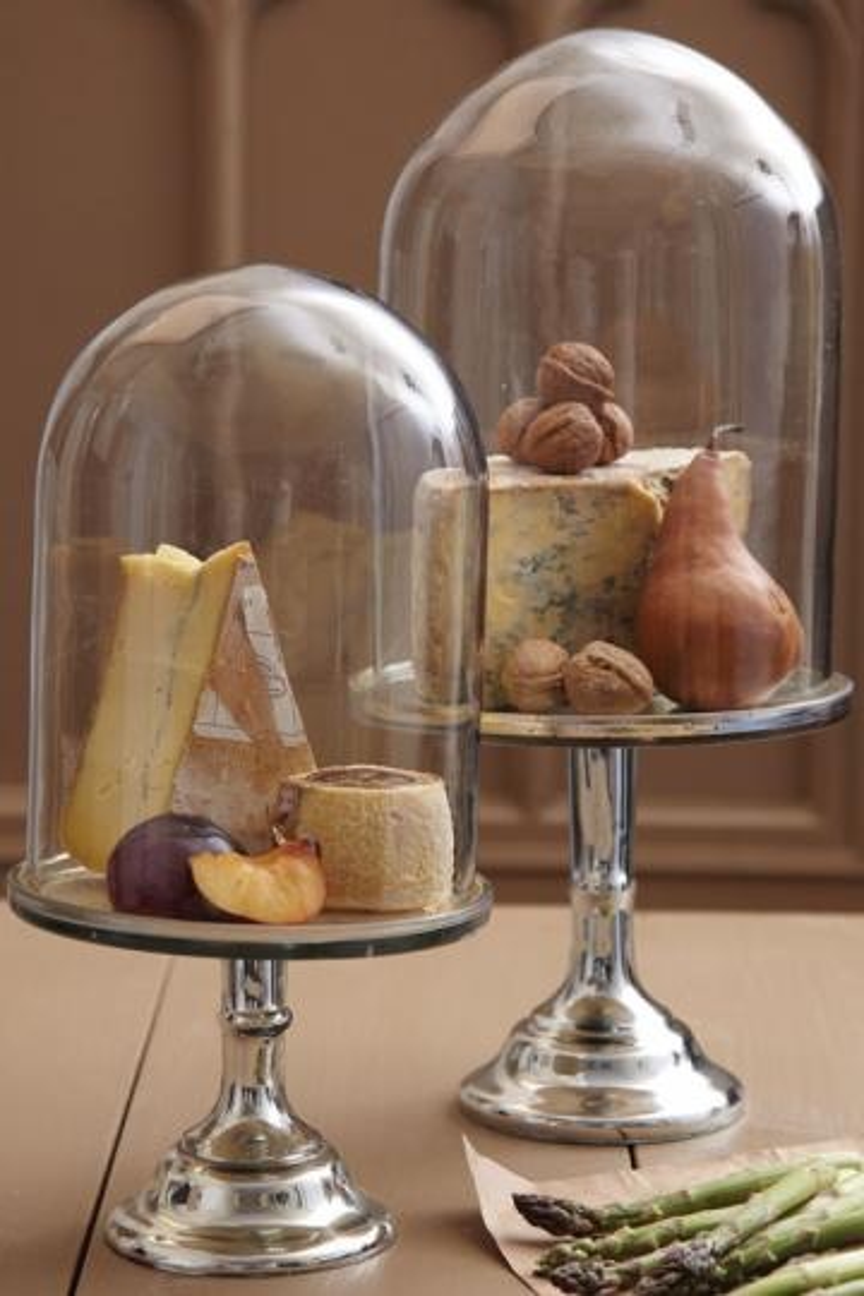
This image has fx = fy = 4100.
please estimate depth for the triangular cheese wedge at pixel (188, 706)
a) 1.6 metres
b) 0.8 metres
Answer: a)
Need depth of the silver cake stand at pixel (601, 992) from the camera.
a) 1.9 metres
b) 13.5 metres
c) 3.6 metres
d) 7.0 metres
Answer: a)
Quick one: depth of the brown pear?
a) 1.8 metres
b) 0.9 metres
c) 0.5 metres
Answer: a)
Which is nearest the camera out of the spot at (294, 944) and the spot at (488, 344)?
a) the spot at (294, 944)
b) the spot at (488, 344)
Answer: a)
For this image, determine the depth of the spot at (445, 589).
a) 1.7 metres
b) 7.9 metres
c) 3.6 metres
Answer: a)
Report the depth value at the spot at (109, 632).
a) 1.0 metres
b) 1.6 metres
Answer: b)
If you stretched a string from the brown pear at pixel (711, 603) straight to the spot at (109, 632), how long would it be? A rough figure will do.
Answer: 0.3 metres
